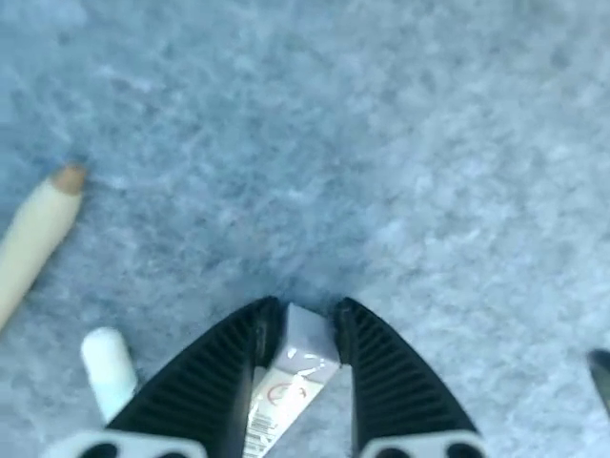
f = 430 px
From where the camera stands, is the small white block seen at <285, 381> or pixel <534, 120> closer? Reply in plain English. Pixel <534, 120> sits closer.
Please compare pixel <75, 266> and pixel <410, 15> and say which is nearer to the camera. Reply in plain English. Pixel <410, 15> is closest.
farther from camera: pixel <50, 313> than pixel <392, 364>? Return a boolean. true
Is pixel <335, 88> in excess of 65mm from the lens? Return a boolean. true
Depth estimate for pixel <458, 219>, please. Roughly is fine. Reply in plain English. Estimated at 105mm.
